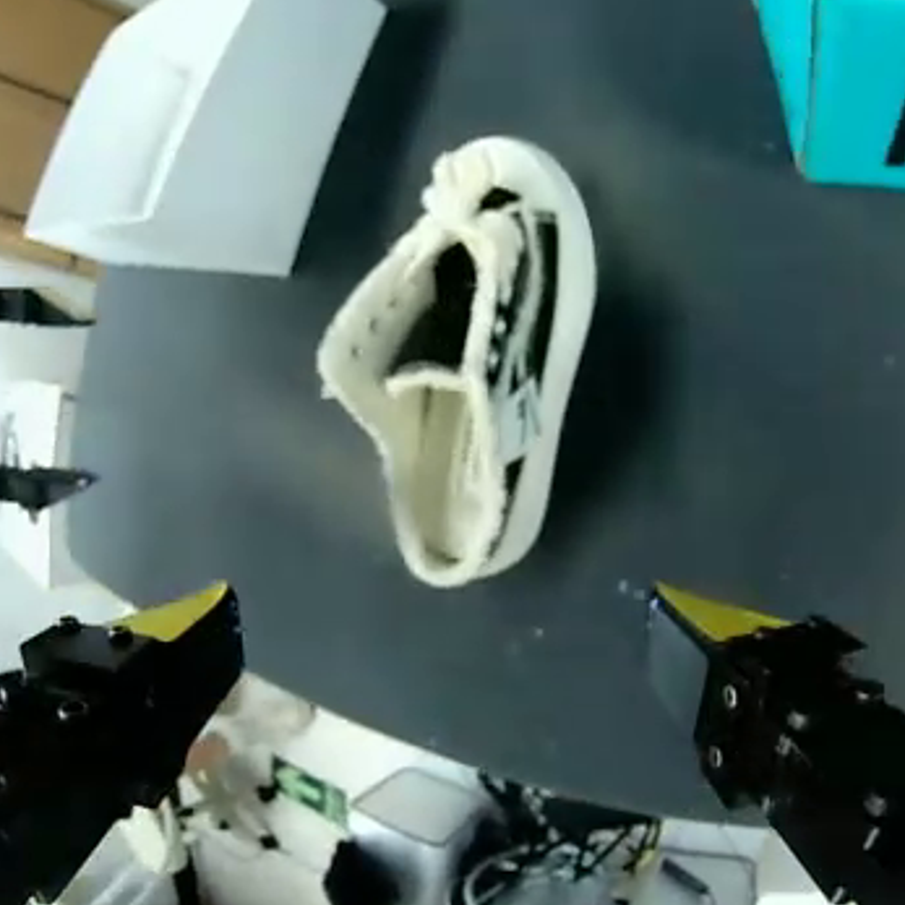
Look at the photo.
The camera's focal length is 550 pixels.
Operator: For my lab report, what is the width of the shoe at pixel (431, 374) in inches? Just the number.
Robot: 5.3
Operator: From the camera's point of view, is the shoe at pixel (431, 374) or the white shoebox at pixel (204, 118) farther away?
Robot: white shoebox
